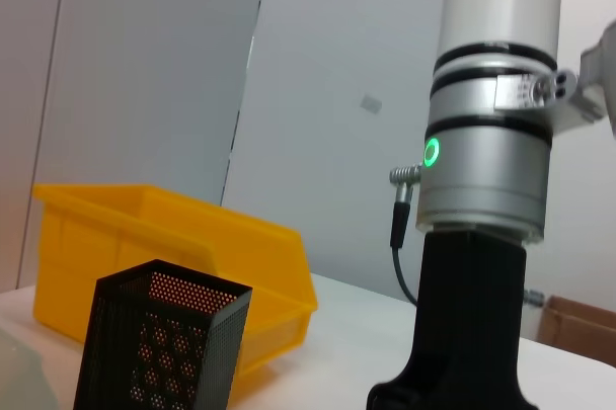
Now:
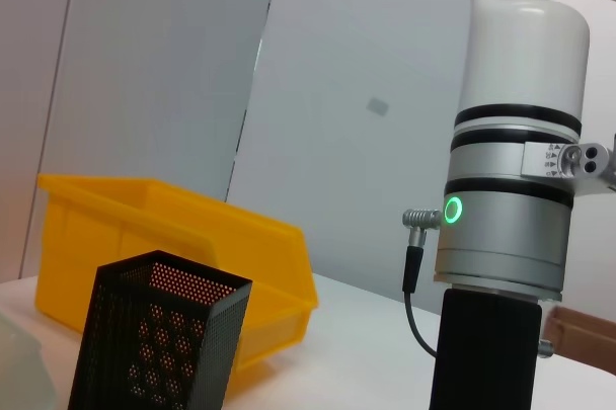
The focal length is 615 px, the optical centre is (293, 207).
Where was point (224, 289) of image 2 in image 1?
[224, 296]
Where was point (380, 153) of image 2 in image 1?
[374, 151]
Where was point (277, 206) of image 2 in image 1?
[273, 207]
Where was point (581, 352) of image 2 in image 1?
[578, 342]
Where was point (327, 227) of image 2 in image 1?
[324, 226]
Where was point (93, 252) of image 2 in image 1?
[91, 261]
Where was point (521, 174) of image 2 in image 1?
moved
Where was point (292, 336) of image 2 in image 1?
[293, 339]
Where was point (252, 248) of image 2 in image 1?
[250, 252]
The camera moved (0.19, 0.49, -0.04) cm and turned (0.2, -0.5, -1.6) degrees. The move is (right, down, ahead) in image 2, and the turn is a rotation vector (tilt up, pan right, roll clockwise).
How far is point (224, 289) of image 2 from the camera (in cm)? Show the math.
In image 1: (224, 296)
Lens distortion: small
With the camera's turn undone = (224, 296) rotated by (-0.2, 0.5, 1.6) degrees = (227, 296)
Shift in y = 296 − 289 = 7 px, too small to triangulate
Depth ≈ 40.4 cm
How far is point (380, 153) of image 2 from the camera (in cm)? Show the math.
In image 1: (374, 151)
Lens distortion: small
With the camera's turn undone = (374, 151) rotated by (-0.2, 0.5, 1.6) degrees = (381, 155)
Shift in y = 155 − 153 = 2 px, too small to triangulate
Depth ≈ 95.1 cm
